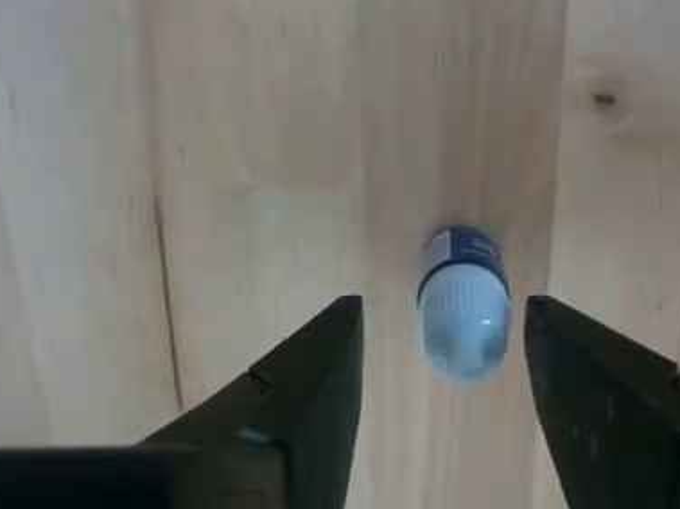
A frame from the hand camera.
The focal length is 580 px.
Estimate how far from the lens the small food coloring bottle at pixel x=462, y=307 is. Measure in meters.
approx. 0.105 m

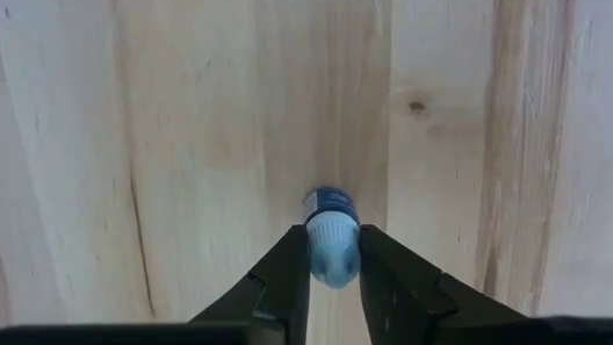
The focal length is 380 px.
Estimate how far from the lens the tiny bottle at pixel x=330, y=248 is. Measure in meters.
approx. 0.102 m

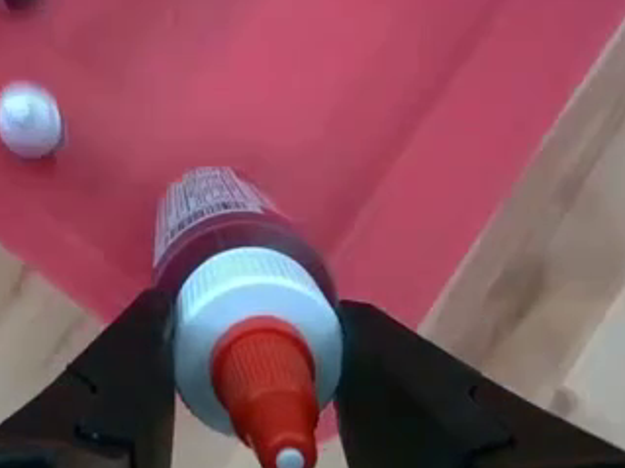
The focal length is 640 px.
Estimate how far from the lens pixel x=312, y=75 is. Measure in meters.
approx. 0.232 m

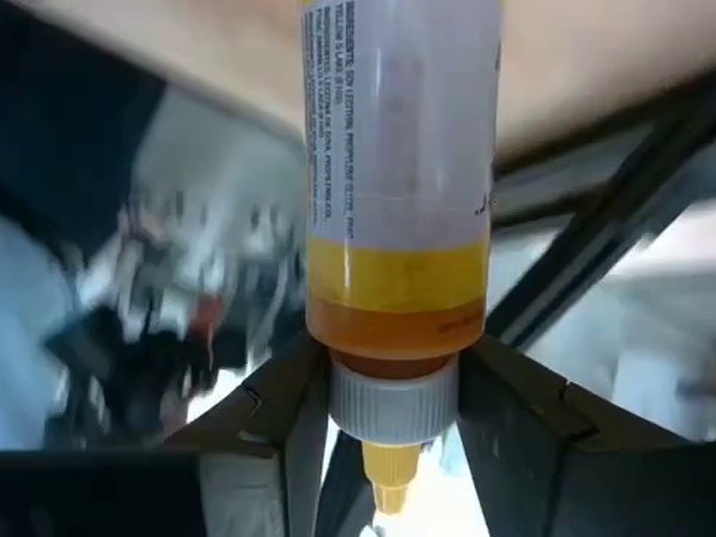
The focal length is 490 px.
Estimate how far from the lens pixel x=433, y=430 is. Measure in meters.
approx. 0.096 m

